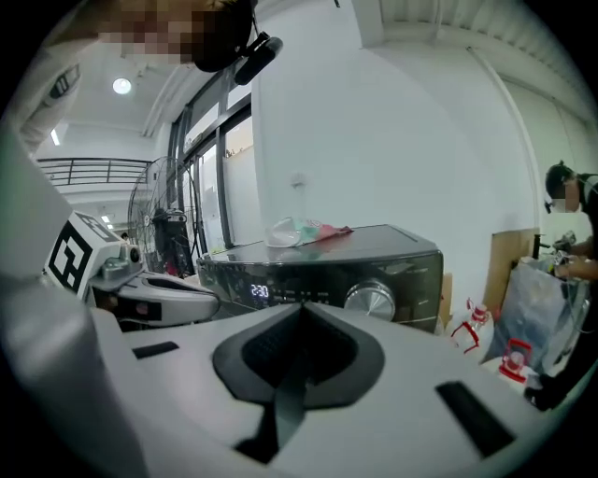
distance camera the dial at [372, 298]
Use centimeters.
15 cm.

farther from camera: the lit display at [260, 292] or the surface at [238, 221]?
The surface at [238, 221].

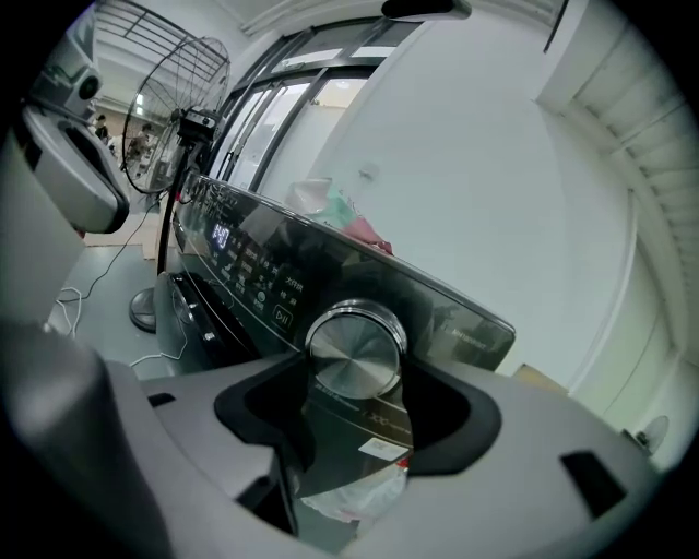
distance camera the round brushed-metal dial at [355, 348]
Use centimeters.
9 cm.

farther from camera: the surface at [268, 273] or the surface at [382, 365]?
The surface at [268, 273].

